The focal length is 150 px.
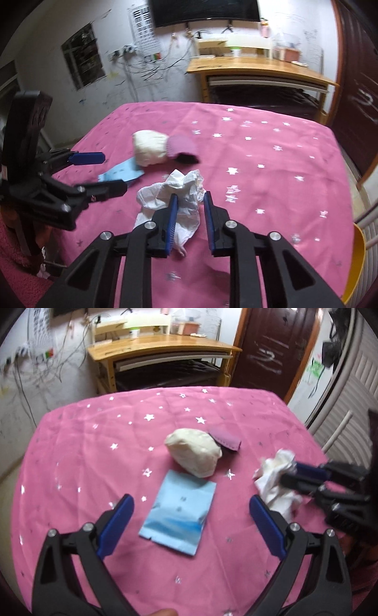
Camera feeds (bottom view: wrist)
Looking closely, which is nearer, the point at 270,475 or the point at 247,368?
the point at 270,475

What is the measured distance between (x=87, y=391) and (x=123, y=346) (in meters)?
0.69

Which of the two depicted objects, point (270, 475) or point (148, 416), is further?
point (148, 416)

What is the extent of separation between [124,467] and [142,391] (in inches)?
6.68

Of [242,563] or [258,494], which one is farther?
[258,494]

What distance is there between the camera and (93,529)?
64 mm

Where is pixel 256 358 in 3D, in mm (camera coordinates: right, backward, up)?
(807, -1313, 1229)

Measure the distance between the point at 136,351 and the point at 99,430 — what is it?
61.6cm

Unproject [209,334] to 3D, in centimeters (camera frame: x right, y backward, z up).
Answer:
(24.4, -132.2, 158.0)

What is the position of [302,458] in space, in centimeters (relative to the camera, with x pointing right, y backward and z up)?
(20.0, -20.3, 0.5)

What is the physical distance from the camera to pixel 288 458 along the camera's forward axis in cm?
13.2

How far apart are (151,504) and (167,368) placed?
1.18 meters

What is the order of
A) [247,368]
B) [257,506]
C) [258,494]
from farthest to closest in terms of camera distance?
[247,368] > [258,494] > [257,506]

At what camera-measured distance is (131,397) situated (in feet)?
0.77

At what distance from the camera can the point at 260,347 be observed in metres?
1.19

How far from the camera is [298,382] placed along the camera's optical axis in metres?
1.03

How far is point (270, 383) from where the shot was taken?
1.37m

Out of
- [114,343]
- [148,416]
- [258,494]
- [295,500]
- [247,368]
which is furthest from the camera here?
[247,368]

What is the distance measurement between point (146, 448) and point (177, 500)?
0.08m

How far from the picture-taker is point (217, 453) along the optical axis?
148 mm

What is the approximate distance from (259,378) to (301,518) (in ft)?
6.05

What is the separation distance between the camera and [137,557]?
103 mm

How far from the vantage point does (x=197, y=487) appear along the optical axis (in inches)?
5.41
